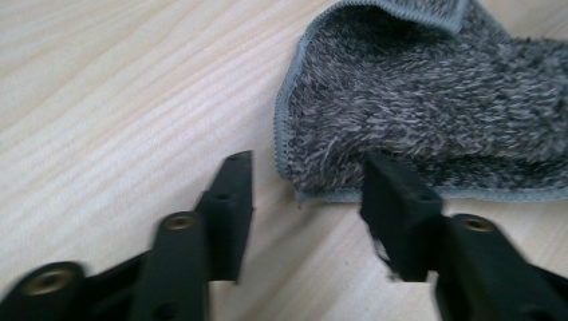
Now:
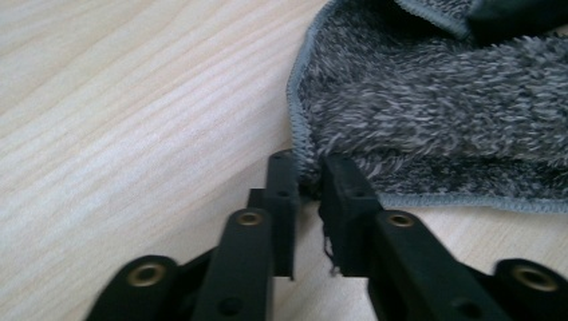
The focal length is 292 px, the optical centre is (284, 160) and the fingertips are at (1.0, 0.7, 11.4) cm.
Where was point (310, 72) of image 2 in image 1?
[302, 81]
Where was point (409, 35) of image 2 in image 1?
[394, 44]
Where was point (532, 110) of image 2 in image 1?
[507, 111]
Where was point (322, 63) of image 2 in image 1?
[313, 72]
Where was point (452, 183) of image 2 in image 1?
[436, 179]
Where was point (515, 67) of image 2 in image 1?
[490, 72]
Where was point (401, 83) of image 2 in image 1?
[389, 90]
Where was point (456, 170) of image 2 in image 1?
[440, 167]
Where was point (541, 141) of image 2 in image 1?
[519, 138]
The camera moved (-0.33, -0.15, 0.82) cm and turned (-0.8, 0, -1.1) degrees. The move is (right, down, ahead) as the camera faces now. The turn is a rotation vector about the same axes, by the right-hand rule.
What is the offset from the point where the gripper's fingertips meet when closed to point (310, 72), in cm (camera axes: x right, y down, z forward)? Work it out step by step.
Same point in image 1: (302, 81)
Lens distortion: small
Corrected for the turn = (302, 81) rotated by (0.8, 0, 1.1) degrees = (304, 77)
Parallax in x = 304 - 310 = -6 px, too small to triangulate
Depth ≈ 11.0 cm
Right of the camera = (x - centre x) × depth / focal length = (310 - 284) × 11.0 / 292 = 1.0 cm
Down from the camera = (y - centre y) × depth / focal length = (72 - 160) × 11.0 / 292 = -3.3 cm
From the fingertips = (right, down, depth) - fingertips = (1.0, -3.3, 11.0) - (1.0, 0.7, 11.4) = (0.0, -4.0, -0.4) cm
Would closing now pinch that exact spot? no
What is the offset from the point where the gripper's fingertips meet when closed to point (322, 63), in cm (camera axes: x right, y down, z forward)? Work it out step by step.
Same point in image 1: (313, 72)
Lens distortion: small
Corrected for the turn = (313, 72) rotated by (0.8, 0, 1.1) degrees = (315, 68)
Parallax in x = 315 - 322 = -7 px, too small to triangulate
Depth ≈ 11.5 cm
Right of the camera = (x - centre x) × depth / focal length = (322 - 284) × 11.5 / 292 = 1.5 cm
Down from the camera = (y - centre y) × depth / focal length = (63 - 160) × 11.5 / 292 = -3.8 cm
From the fingertips = (right, down, depth) - fingertips = (1.5, -3.8, 11.5) - (1.0, 0.7, 11.4) = (0.5, -4.5, 0.1) cm
Would closing now pinch that exact spot? no
